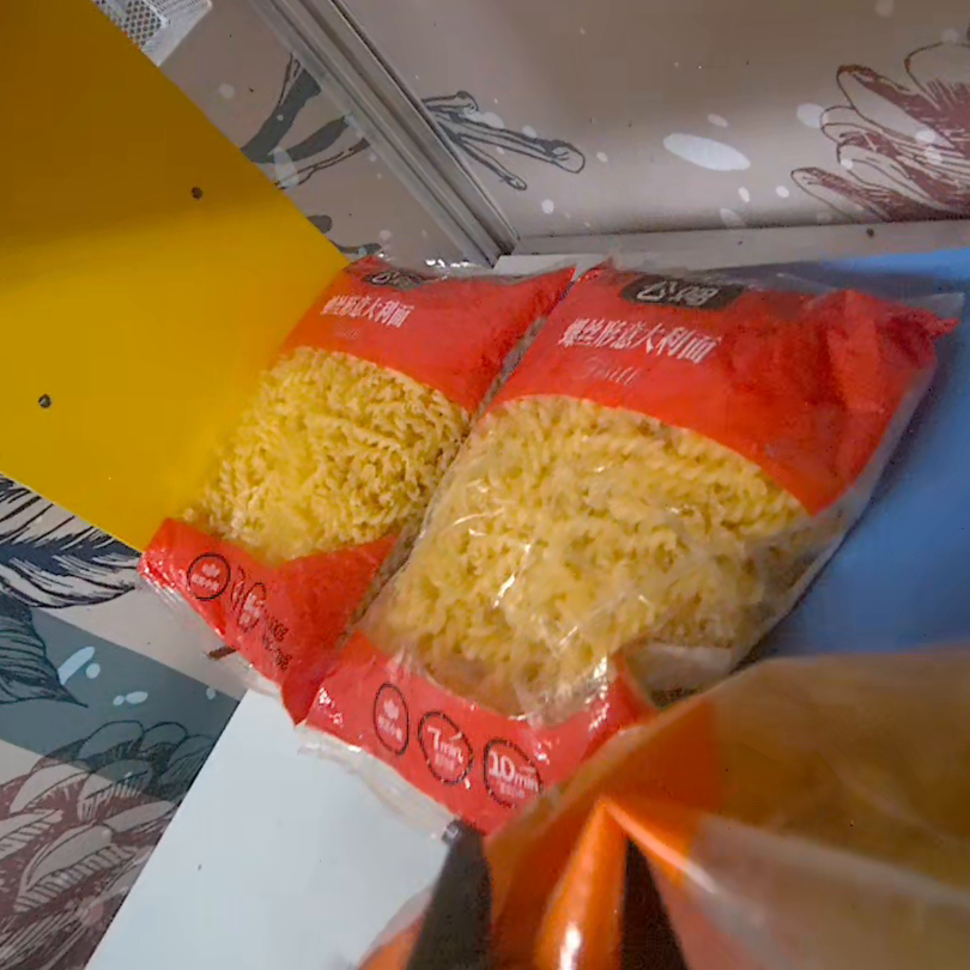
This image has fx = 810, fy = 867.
| range to the bag seen at (x=649, y=502) (meters) | 0.251 |
| the bag seen at (x=649, y=502) long side (meters) | 0.191 |
